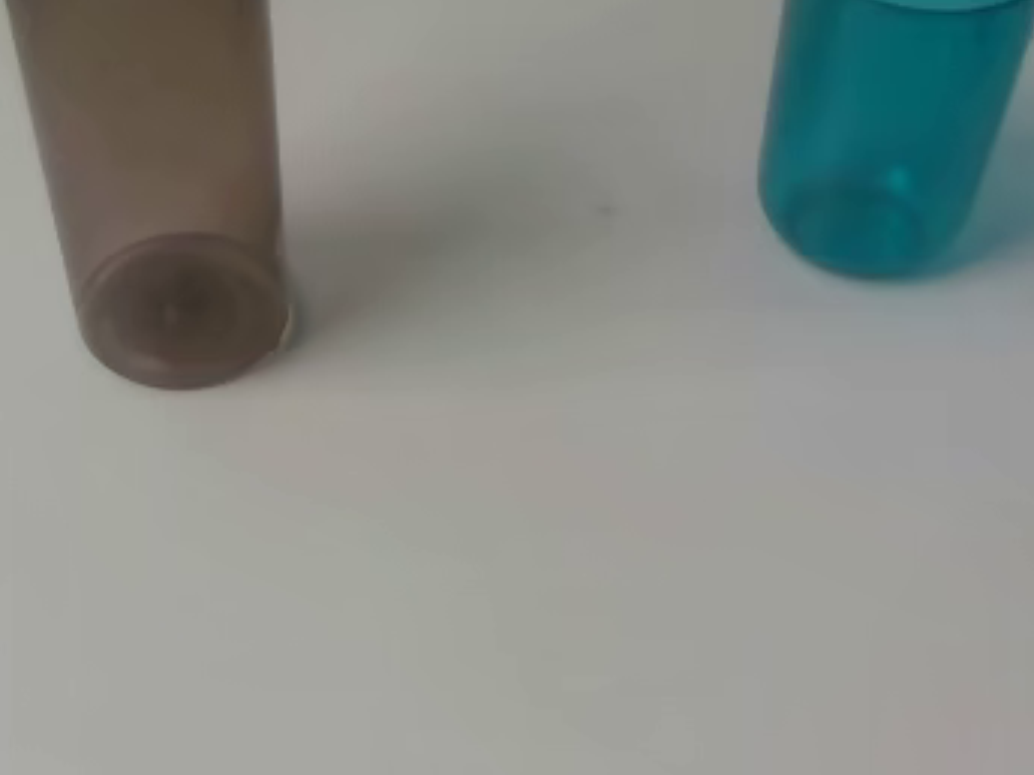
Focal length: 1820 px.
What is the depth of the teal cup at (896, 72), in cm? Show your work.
Real size ≈ 6.4 cm
Edges: (779, 33), (1004, 108)
Size in the image = √((1004 - 779)² + (108 - 33)²) = 237 px
Distance = focal length · real size / size in the image = 1820 · 6.4 / 237 = 49.1 cm
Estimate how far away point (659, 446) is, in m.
0.50
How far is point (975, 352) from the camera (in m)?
0.53
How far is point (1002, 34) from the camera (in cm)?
47.6
